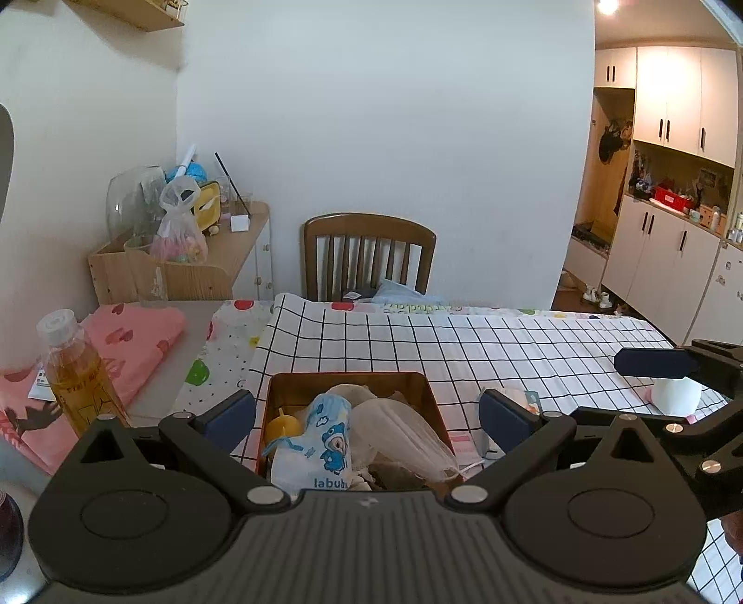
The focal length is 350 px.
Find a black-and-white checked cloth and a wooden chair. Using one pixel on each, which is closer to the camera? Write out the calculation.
Black-and-white checked cloth: at (464, 343), depth ≈ 57.0 cm
Wooden chair: at (369, 253), depth ≈ 123.9 cm
Comparison: 57.0 < 123.9
Closer to the camera: black-and-white checked cloth
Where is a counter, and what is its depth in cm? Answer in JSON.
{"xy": [191, 320], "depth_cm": 56.1}
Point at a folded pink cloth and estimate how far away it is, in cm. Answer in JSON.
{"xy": [135, 329], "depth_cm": 48.3}
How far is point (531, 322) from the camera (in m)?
0.646
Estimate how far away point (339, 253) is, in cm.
124.5
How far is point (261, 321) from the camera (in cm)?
58.2
